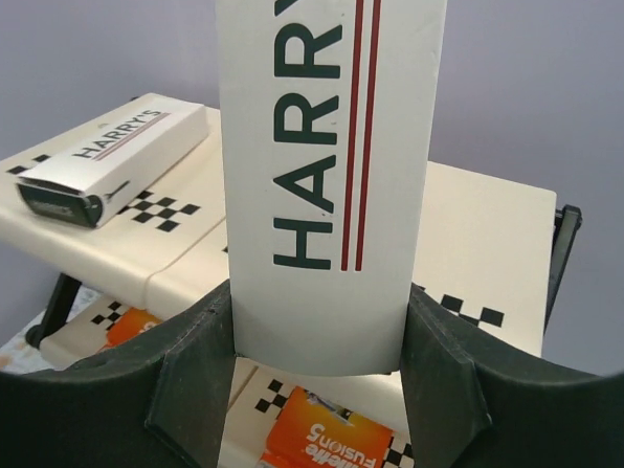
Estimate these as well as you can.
Where along the depth axis is the surface at x=272, y=384, counting from the camera in cm? Round it. Write numbers in words. forty-three centimetres
how far away is the surface at x=198, y=209 from the camera in this shot
In cm, please. Round it. Write numbers in words. thirty-two centimetres
Say whether the surface at x=328, y=116 sits closer to the lens than the surface at x=532, y=139 does. (yes/no) yes
What's the depth to the surface at x=318, y=292 in cm? Round it. Write numbers in words. twelve centimetres
What's the distance to the surface at x=313, y=419 from the camera position in cm? Round it. Write numbers in words. thirty-eight centimetres
How much distance separates the camera from the surface at x=38, y=346 in cm? Round it. Write numbers in words. forty-seven centimetres
